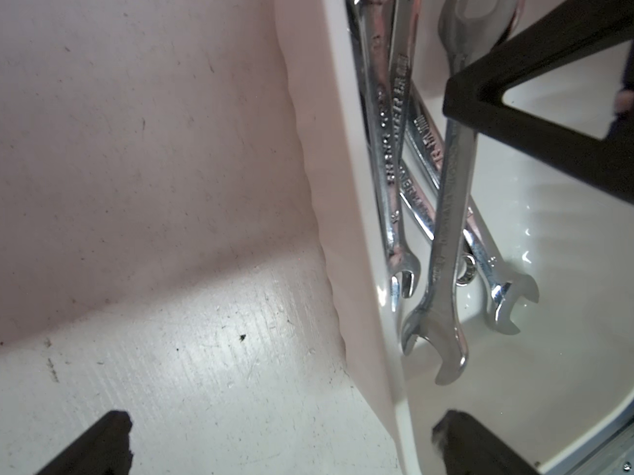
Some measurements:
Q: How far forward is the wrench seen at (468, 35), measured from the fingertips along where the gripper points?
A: approx. 11.3 cm
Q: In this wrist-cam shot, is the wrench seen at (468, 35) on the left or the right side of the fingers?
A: right
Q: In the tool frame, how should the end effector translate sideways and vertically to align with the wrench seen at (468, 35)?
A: 8.5 cm to the right, 10.1 cm up
